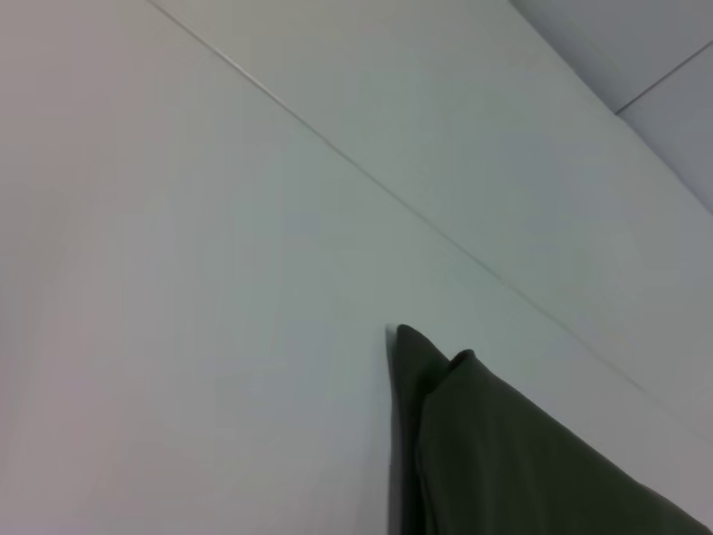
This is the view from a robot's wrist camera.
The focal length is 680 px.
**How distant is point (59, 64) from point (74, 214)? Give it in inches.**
2.6

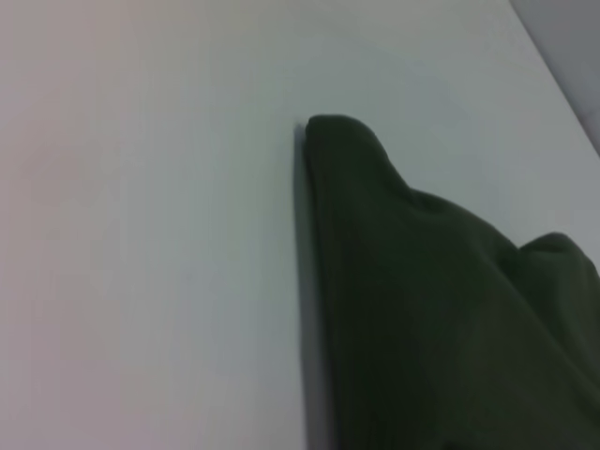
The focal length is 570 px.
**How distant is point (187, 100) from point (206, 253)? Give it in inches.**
3.0

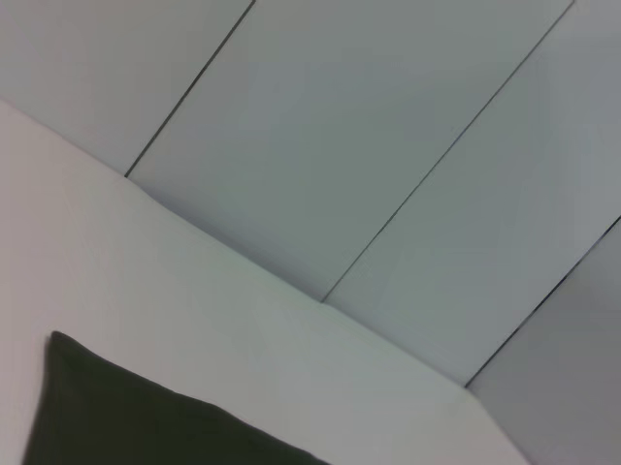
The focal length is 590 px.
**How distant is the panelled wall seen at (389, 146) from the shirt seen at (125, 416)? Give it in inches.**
25.9

